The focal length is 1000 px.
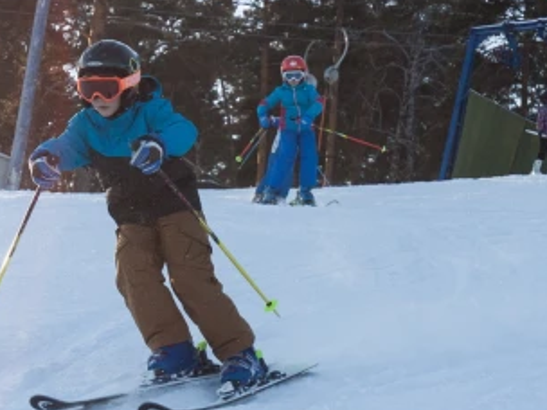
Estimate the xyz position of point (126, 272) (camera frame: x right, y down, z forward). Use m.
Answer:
(-0.58, 0.27, 4.02)

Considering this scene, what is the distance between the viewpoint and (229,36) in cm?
2941

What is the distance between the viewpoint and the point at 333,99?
26.1 metres

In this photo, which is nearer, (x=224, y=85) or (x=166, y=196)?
(x=166, y=196)

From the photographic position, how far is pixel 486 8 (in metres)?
26.9

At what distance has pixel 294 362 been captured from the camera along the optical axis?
430 cm

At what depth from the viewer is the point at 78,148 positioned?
4.11 metres

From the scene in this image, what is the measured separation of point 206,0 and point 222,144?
6454 millimetres

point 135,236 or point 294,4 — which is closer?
point 135,236

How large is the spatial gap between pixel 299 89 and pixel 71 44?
19.9 metres

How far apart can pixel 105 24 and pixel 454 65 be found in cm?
1005

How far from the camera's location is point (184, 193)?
4.05 metres

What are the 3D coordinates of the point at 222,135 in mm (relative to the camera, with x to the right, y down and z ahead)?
(-1723, -2342, 33946)

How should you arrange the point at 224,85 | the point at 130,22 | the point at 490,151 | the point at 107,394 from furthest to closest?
the point at 224,85 > the point at 130,22 > the point at 490,151 > the point at 107,394

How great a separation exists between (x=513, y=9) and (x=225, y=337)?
2473cm

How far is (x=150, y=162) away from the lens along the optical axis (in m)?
3.70

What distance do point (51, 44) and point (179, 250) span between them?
2499 centimetres

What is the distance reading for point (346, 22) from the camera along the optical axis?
29578mm

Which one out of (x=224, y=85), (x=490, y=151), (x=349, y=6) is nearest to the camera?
(x=490, y=151)

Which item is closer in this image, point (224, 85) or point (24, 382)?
point (24, 382)

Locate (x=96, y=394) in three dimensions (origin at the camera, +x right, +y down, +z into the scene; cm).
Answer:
(-69, 74, 397)

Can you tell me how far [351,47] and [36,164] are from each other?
26.8 meters

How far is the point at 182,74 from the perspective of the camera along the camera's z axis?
28.8m
